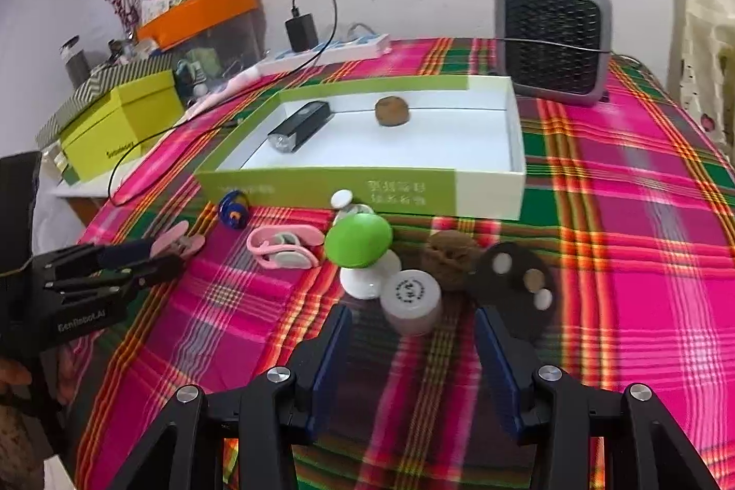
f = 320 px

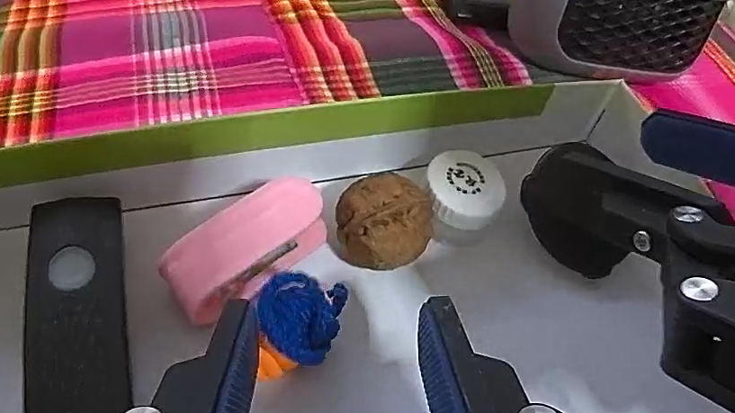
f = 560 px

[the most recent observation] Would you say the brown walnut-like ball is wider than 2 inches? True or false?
False.
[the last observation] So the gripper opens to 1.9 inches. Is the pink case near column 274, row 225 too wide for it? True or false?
False.
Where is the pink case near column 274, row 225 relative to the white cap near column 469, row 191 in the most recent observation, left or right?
left
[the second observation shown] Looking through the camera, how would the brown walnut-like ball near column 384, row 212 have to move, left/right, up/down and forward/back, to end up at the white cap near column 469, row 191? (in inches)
right: 1.1, then up: 0.2, then forward: 0.5
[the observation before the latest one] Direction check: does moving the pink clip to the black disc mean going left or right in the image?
right
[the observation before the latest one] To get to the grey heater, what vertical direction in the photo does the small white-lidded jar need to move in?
up
